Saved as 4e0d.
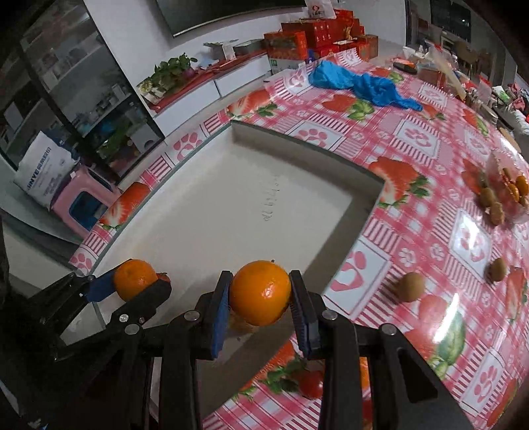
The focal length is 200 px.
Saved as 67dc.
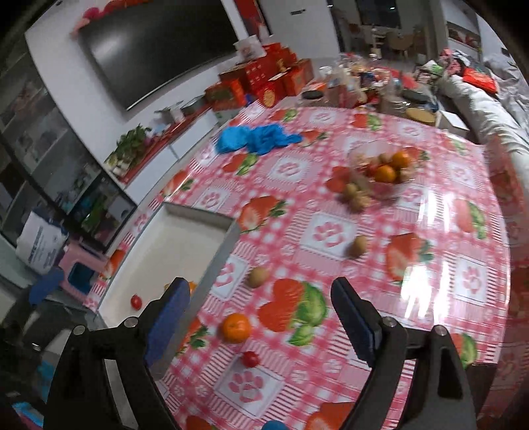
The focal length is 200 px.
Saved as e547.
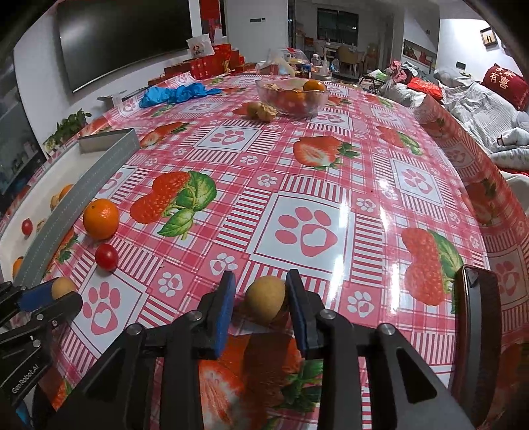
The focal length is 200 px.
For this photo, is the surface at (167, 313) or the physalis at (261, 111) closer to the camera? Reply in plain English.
The surface at (167, 313), by the look of it.
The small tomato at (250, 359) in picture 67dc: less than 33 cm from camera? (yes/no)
Yes
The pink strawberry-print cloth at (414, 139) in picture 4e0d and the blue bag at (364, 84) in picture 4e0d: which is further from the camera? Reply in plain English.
Looks like the blue bag.
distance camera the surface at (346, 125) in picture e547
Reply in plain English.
It's 27.8 cm away.
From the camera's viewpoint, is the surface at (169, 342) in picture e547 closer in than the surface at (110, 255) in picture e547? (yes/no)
Yes
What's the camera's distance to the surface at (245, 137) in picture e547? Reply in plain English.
Around 25.2 cm.
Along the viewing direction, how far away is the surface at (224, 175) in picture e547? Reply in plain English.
The depth is 19.8 cm.
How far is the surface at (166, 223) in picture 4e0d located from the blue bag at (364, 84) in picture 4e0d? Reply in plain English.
The distance is about 41.6 cm.
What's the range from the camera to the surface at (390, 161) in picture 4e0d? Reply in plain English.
Somewhere near 20.8 cm.
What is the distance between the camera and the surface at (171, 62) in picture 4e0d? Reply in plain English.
Roughly 106.7 cm.
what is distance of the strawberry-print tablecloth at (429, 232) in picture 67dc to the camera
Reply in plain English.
Estimated at 23.4 cm.
